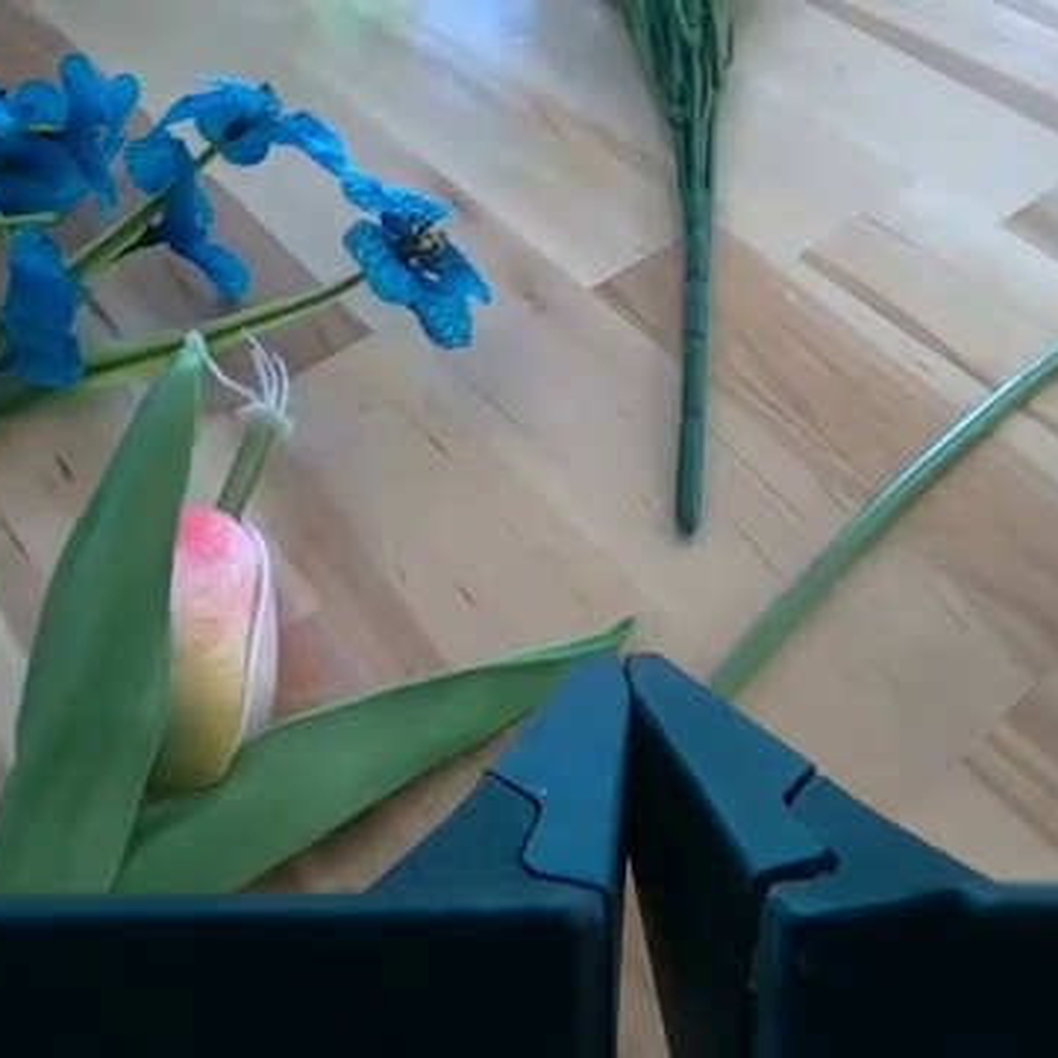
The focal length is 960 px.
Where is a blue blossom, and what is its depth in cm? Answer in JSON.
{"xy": [160, 163], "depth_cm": 19.2}
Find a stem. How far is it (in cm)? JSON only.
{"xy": [1003, 401], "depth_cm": 19.0}
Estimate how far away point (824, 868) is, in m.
0.06
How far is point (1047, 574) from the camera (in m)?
0.17
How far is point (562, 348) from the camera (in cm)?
20.0
